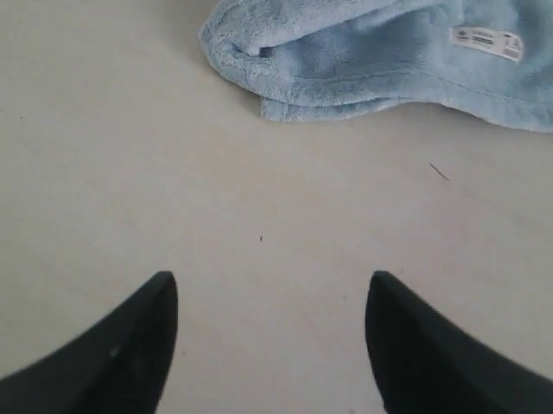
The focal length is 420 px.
Gripper pointing at the towel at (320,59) with under 0.04 m of offset from its axis?
1. Yes
2. No
Answer:
2
Looking at the image, how far left or right of the fingertips is the small white label?
1. left by 0.184 m
2. right by 0.184 m
Answer:
2
Estimate the vertical offset, in the gripper's own frame, from the end-effector axis to the small white label.
1. up by 0.061 m
2. down by 0.061 m
Answer:
1
Would the gripper still be short of the towel after advancing 0.2 m in the direction it points?
1. No
2. Yes
Answer:
2
Would the small white label remain out ahead of the end effector after it moves 0.2 m forward?
1. Yes
2. No
Answer:
1
